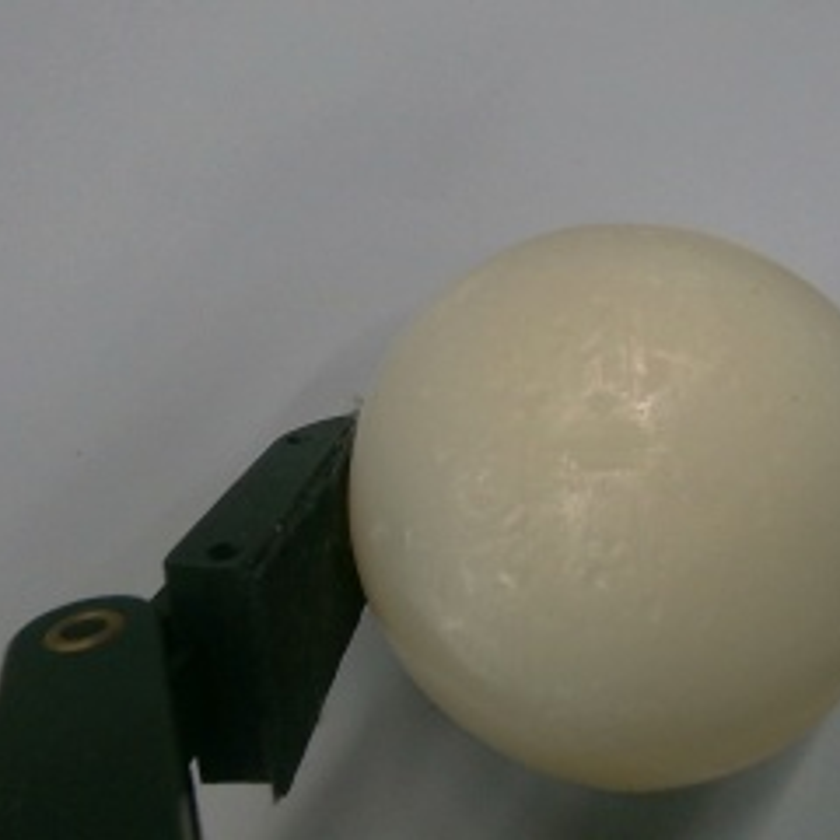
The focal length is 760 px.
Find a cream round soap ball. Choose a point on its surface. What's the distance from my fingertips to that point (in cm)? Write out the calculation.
Where the fingertips would meet: at (608, 463), depth ≈ 11.2 cm
Cream round soap ball: at (635, 498), depth ≈ 7.0 cm
Ahead = object depth - fingertip depth = 7.0 - 11.2 = -4.2 cm
Right of the fingertips ≈ -0.1 cm
Down from the fingertips ≈ 0.1 cm
Straight-line distance = √(ahead² + right² + down²) = √((-4.2)² + (-0.1)² + 0.1²) = 4.2 cm
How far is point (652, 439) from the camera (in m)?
0.072
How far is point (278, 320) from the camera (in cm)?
13.4
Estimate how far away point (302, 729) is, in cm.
7.5
